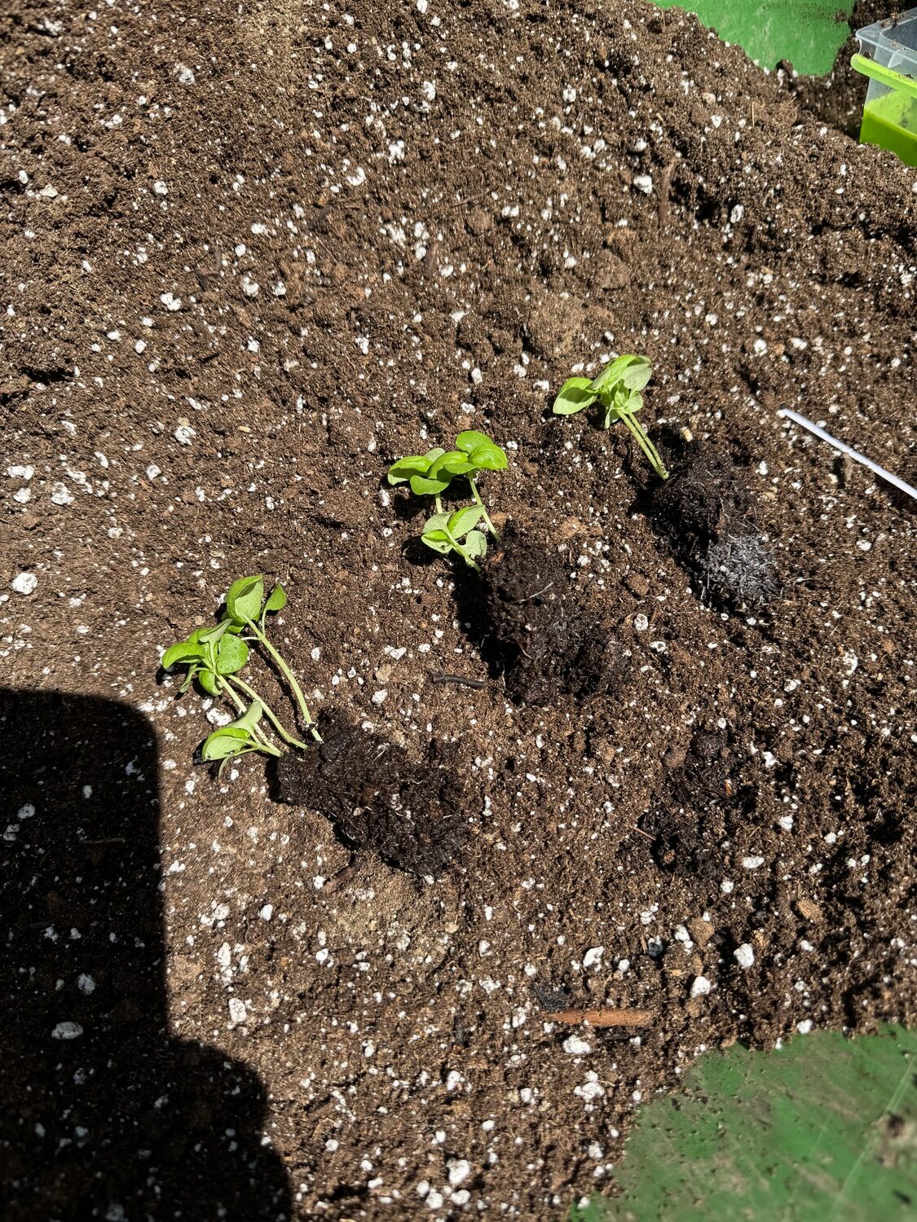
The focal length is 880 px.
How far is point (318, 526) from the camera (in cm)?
30.1
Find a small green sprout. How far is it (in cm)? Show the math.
Position in the image: (227, 679)
Endpoints: (234, 582), (246, 753)
Size in the image = sqrt((246 - 234)^2 + (753 - 582)^2) = 171 px
Actual size ≈ 5.3 cm
Distance = focal length * actual size / size in the image = 880 * 5.3 / 171 = 27.3 cm
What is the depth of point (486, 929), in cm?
26.5
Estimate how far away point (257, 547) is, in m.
0.301
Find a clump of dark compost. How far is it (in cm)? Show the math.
Position in the image: (381, 796)
Endpoints: (288, 754), (466, 840)
Size in the image = sqrt((466 - 288)^2 + (840 - 754)^2) = 198 px
Actual size ≈ 6.2 cm
Distance = focal length * actual size / size in the image = 880 * 6.2 / 198 = 27.6 cm
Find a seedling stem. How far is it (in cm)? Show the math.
Position in the image: (288, 679)
Endpoints: (247, 617), (320, 740)
Size in the image = sqrt((320 - 247)^2 + (740 - 617)^2) = 143 px
Actual size ≈ 4.6 cm
Distance = focal length * actual size / size in the image = 880 * 4.6 / 143 = 28.3 cm
